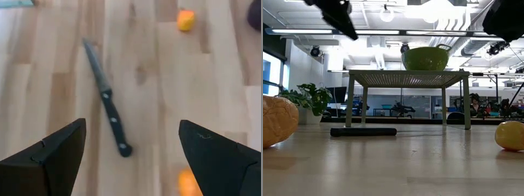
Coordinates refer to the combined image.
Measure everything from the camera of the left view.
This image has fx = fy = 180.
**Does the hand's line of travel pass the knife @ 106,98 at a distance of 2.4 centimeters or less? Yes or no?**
no

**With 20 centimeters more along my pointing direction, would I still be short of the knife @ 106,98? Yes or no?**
no

